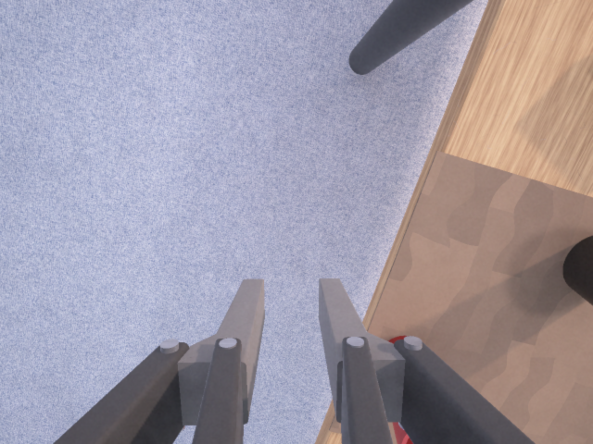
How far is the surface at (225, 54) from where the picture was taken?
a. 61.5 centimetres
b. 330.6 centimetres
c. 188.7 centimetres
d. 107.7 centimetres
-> d
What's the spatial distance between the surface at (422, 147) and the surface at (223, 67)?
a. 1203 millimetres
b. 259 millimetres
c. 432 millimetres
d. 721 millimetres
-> d
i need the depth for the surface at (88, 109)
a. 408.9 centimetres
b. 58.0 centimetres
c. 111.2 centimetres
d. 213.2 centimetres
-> c
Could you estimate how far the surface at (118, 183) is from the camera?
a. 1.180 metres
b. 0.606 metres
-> a
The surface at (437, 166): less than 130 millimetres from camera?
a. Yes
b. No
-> b
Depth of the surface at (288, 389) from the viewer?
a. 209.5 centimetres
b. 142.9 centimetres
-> b
